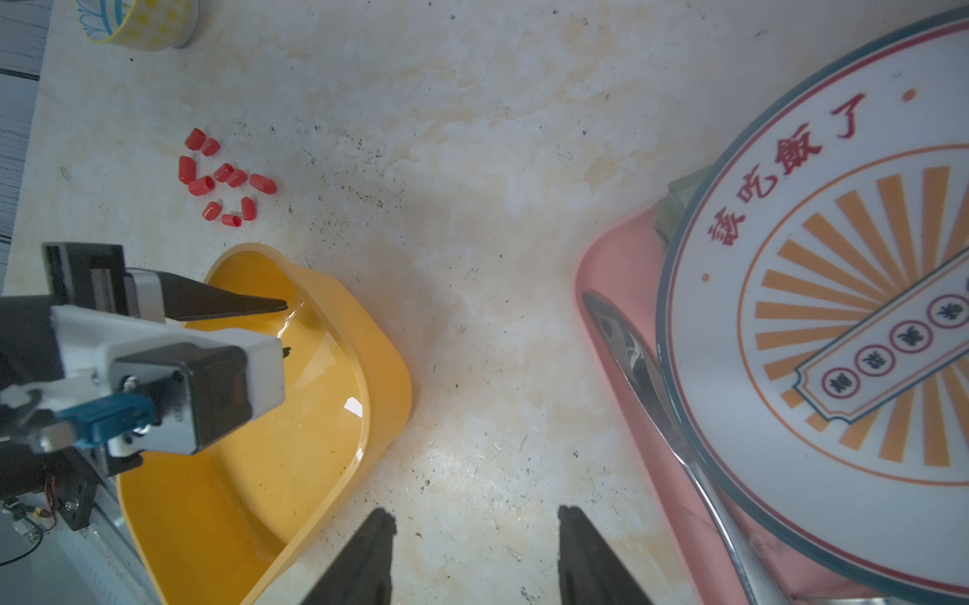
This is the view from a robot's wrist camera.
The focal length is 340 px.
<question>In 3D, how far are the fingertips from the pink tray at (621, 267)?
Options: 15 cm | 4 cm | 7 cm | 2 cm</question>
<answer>15 cm</answer>
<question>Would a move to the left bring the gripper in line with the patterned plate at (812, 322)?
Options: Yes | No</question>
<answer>No</answer>
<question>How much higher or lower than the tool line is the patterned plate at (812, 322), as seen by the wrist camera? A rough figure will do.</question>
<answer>Up: 2 cm.</answer>
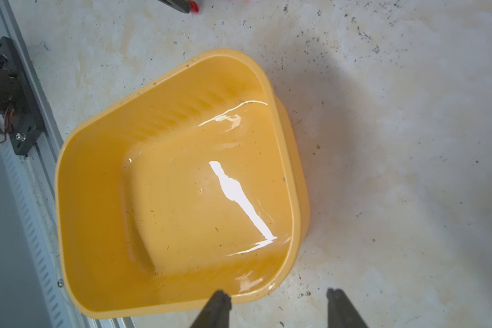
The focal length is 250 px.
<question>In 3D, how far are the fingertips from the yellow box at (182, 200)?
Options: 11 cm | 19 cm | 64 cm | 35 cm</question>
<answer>19 cm</answer>
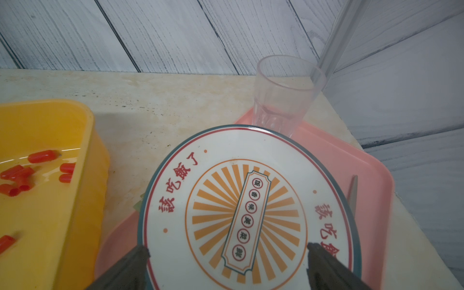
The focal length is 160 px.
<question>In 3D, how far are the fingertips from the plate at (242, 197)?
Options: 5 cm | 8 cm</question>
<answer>8 cm</answer>
